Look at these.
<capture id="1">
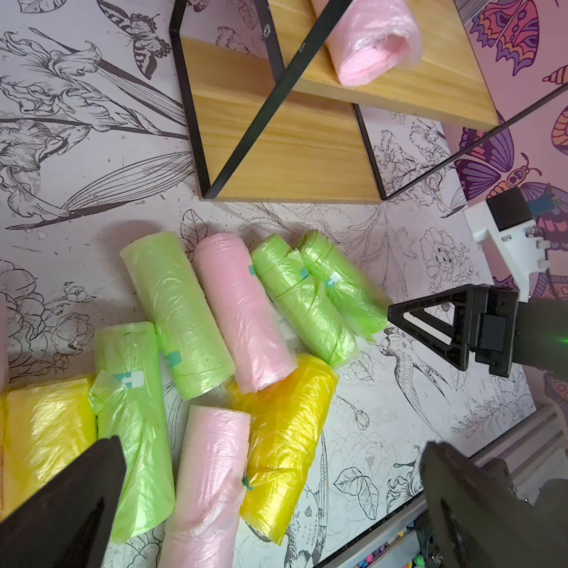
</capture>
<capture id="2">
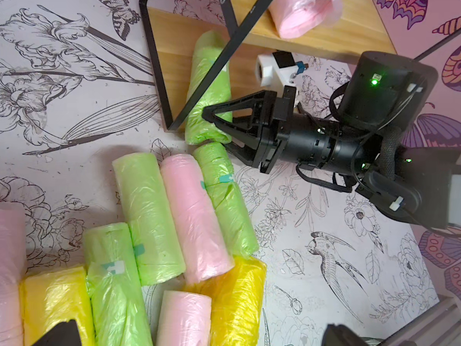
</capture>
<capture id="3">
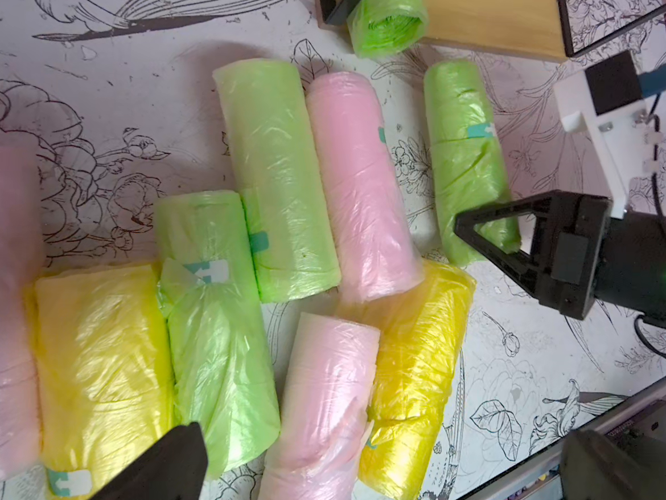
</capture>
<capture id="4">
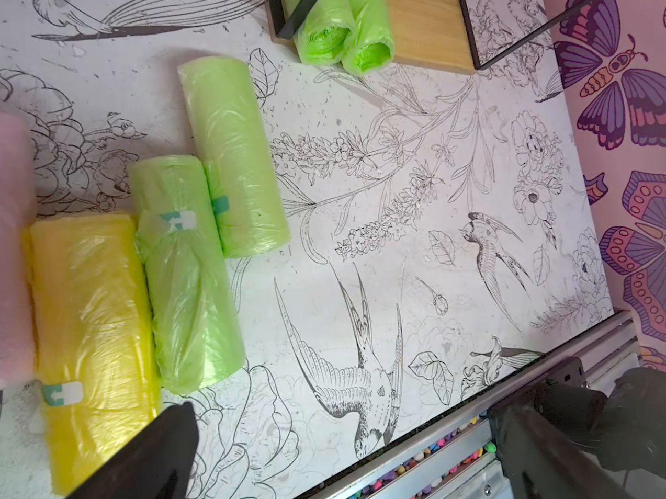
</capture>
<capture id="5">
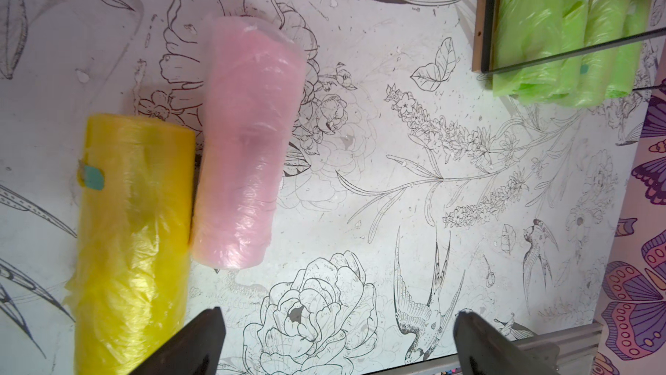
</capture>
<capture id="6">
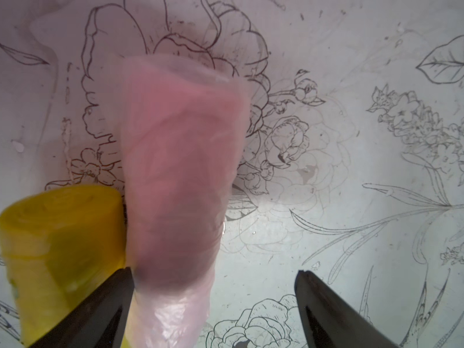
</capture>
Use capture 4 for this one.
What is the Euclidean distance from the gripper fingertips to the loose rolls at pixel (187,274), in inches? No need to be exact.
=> About 6in
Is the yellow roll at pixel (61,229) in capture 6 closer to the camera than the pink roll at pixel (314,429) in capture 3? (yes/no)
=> Yes
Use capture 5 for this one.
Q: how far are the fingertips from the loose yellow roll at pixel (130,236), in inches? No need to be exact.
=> About 4in
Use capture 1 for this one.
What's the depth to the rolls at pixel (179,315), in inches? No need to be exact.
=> About 10in
